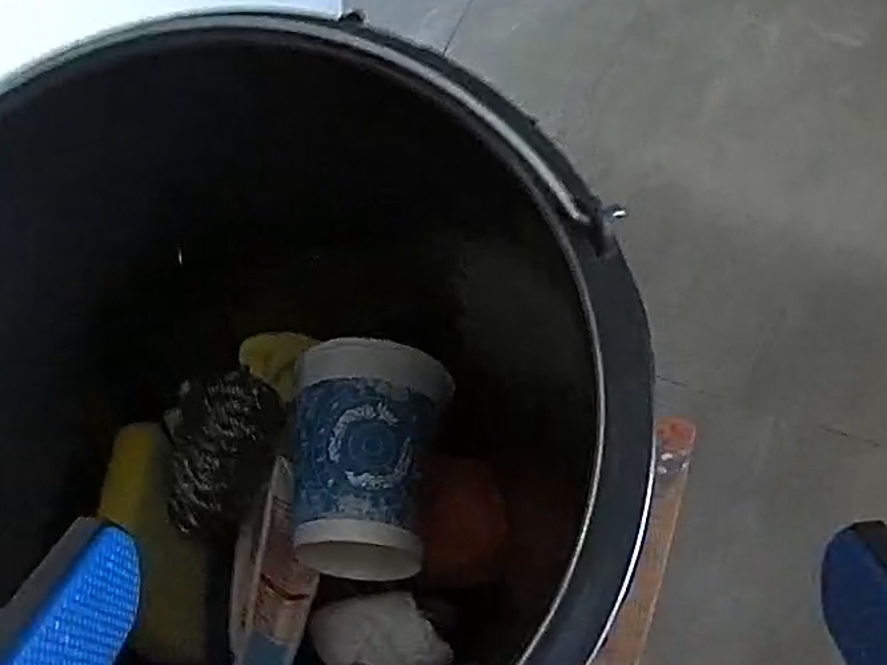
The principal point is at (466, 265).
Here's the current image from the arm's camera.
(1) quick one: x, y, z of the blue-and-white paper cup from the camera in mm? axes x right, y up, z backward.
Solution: -44, -47, -334
